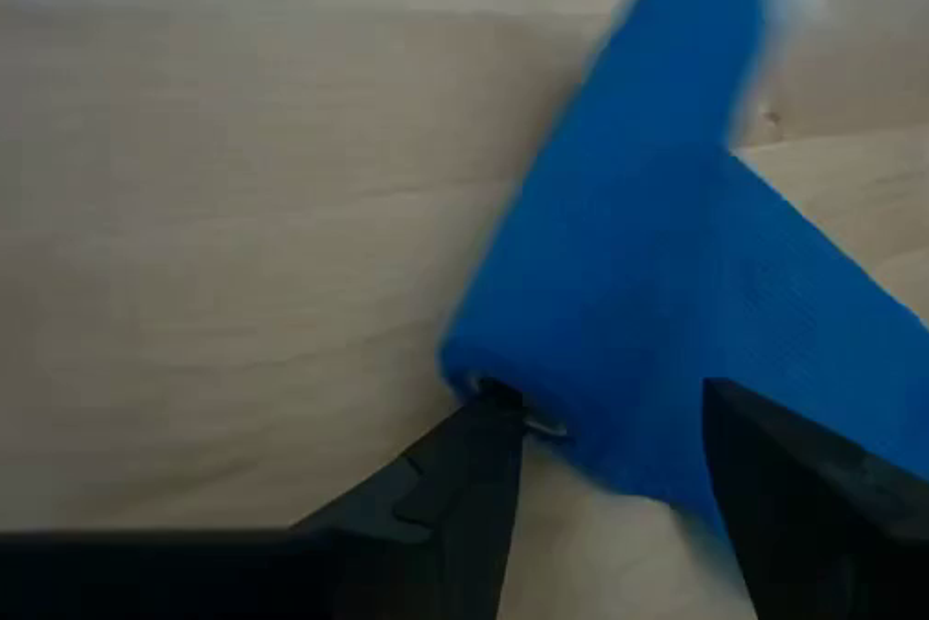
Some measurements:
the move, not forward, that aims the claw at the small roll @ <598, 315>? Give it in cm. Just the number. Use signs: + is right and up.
[-0.2, 1.3]
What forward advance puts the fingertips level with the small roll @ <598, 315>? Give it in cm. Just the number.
1.3
